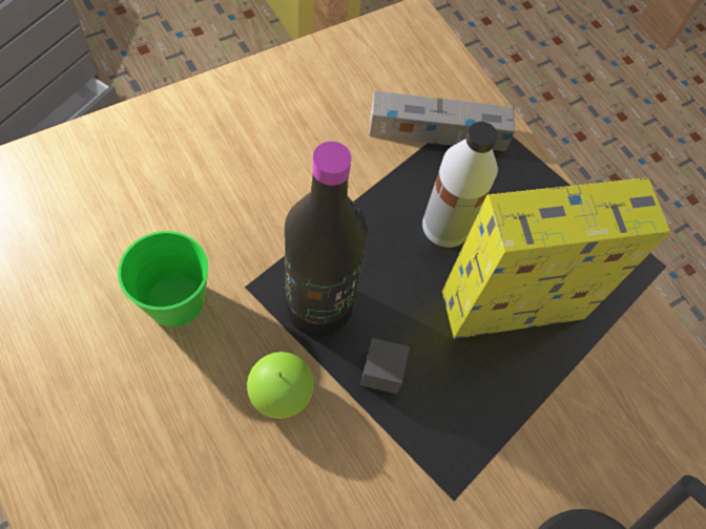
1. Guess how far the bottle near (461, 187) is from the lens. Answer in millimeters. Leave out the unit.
753
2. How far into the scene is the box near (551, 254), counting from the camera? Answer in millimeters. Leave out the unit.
644
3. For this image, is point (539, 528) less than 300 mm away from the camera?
nope
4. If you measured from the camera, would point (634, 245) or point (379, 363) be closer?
point (634, 245)
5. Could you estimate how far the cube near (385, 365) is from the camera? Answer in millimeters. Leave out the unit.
758
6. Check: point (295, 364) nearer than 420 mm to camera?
nope
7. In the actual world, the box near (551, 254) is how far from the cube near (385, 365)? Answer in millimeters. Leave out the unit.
219
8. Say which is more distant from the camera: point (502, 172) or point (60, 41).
point (60, 41)
